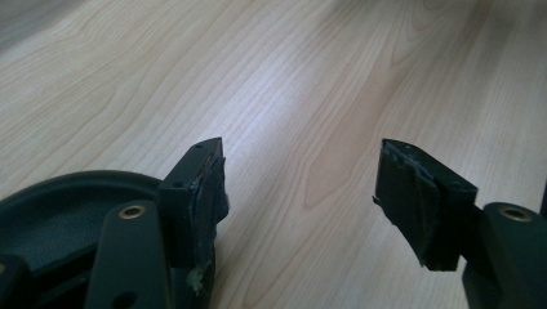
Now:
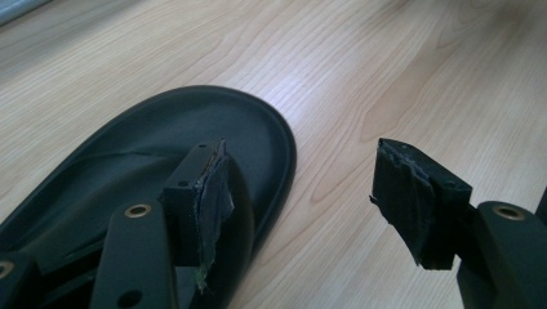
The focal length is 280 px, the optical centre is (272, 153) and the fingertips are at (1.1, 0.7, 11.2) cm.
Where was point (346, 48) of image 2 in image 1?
[289, 71]
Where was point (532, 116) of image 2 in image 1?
[509, 136]
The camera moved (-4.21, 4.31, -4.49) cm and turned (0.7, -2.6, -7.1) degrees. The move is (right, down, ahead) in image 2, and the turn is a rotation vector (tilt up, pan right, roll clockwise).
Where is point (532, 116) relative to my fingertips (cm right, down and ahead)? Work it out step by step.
Match in image 1: (509, 136)
Lens distortion: small
Corrected for the turn = (509, 136) rotated by (-0.7, 2.6, 7.1) degrees = (532, 170)
Shift in y = 170 - 116 = 54 px
Pixels from centre = 170 - 153 = 17 px
Depth = (focal length × move down - pixels from centre × move ahead) / shift = (280 × 4.31 - 17 × (-4.49)) / 54 = (1206.8 - (-76.33)) / 54 = 1283.13 / 54 = 23.8 cm
Right of the camera ≈ 22.3 cm
Down from the camera ≈ -3.2 cm
Offset = (right, down, depth) - fingertips = (22.3, -3.2, 23.8) - (1.1, 0.7, 11.2) = (21.2, -3.9, 12.6) cm
Between the fingers? no
